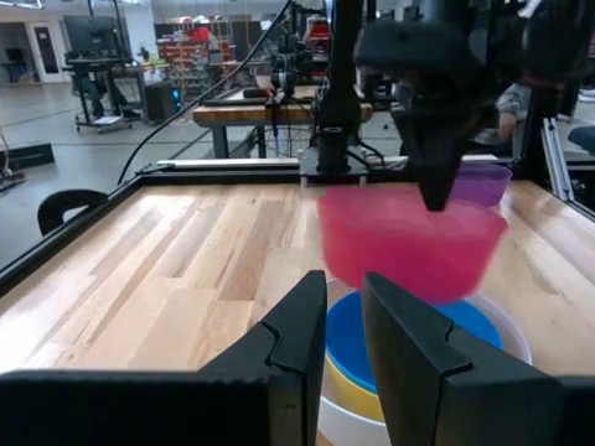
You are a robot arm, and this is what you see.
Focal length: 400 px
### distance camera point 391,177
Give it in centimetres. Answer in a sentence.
I'd say 78.5 cm.

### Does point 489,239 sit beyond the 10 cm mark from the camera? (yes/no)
Yes.

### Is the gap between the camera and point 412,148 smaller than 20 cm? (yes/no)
No.

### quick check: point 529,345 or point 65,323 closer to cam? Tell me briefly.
Point 529,345, it seems.

